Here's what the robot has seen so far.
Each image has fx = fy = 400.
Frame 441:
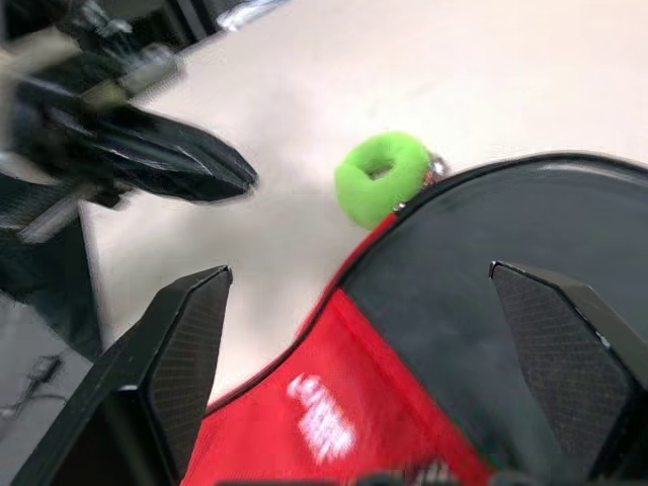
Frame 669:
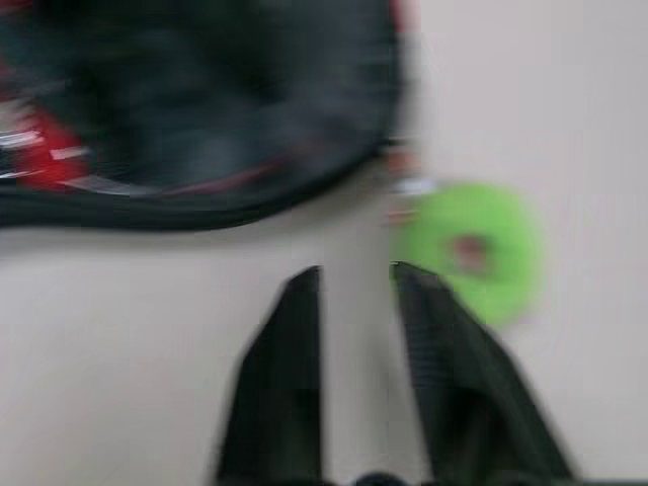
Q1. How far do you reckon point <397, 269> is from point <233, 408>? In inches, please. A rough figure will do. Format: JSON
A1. {"value_in": 2}

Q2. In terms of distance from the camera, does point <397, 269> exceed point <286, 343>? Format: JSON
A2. {"value": true}

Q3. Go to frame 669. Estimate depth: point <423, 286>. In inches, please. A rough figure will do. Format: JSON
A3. {"value_in": 3}

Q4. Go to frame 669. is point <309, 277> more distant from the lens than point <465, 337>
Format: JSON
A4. {"value": true}

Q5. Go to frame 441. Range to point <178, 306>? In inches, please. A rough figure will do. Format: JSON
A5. {"value_in": 3}

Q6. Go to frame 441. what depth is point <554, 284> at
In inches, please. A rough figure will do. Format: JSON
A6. {"value_in": 3}

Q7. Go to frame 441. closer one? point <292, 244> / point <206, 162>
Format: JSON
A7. {"value": "point <206, 162>"}

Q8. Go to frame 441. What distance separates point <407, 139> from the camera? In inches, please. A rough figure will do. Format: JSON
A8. {"value_in": 10}

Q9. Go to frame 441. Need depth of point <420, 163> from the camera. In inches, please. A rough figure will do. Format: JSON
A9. {"value_in": 10}

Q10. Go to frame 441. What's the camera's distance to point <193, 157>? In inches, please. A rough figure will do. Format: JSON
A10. {"value_in": 6}

